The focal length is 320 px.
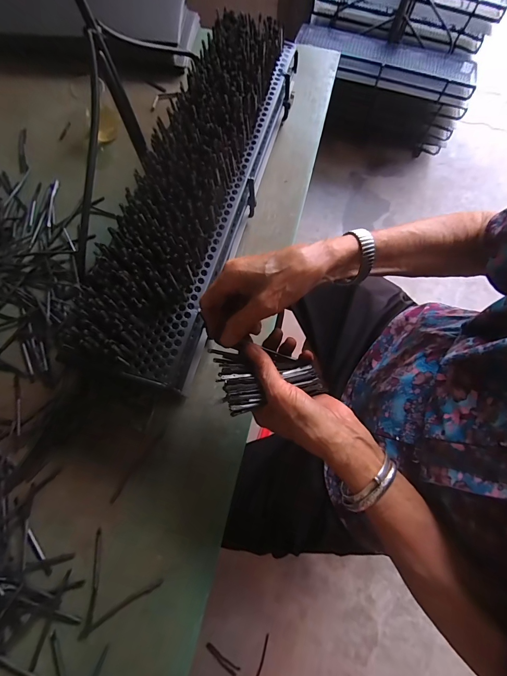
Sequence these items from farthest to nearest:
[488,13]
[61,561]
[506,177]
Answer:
[506,177] > [488,13] > [61,561]

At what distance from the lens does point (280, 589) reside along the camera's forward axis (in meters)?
0.876

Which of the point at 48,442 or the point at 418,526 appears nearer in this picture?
the point at 418,526

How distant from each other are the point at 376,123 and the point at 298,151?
95.1 centimetres

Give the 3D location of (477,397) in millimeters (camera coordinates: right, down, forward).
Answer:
(196, 52, 277)

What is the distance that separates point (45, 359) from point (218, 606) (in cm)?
79.3

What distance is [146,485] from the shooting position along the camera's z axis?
0.395 m

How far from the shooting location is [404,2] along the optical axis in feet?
3.506

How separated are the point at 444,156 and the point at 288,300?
1.563 meters

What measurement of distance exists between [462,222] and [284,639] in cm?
104.4

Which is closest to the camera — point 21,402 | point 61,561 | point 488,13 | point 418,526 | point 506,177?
point 418,526

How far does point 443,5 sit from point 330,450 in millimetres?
1619

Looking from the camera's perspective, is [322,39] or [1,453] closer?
[1,453]

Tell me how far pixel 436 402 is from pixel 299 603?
864 mm

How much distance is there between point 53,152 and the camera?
57.1cm

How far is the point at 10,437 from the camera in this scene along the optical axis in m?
0.413

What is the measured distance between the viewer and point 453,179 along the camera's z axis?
1.354 m

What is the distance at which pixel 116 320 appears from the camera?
0.344 m

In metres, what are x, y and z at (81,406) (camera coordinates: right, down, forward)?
(-0.222, 0.087, 0.414)

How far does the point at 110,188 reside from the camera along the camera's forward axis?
21.29 inches

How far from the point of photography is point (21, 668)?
0.340 meters

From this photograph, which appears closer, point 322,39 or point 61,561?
point 61,561

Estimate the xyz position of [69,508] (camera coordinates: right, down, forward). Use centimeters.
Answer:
(-22.2, 20.5, 39.0)
